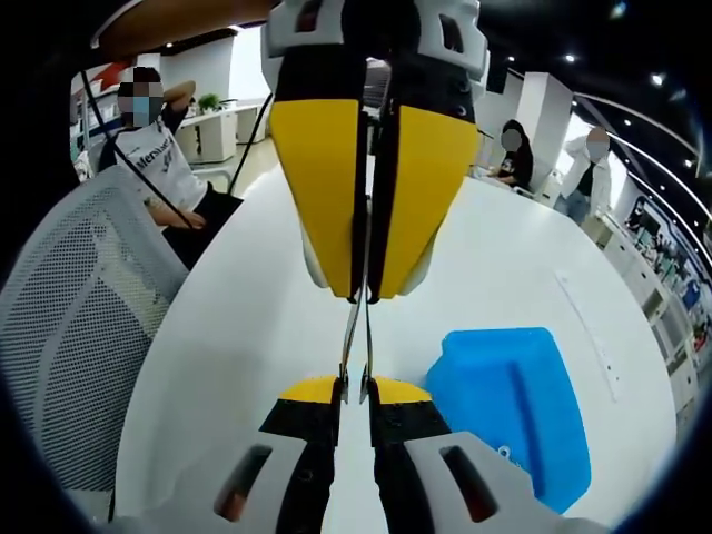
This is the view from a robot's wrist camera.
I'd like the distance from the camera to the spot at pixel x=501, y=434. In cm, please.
Approximately 13.6 centimetres.
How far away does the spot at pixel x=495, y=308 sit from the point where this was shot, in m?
I'd estimate 0.251 metres.
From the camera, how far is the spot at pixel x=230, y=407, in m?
0.133 metres from the camera.
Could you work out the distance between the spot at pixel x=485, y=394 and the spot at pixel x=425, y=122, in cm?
Around 21.0 centimetres.
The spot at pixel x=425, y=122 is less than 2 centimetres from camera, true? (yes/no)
no
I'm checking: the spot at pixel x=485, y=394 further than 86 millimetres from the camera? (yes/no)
yes
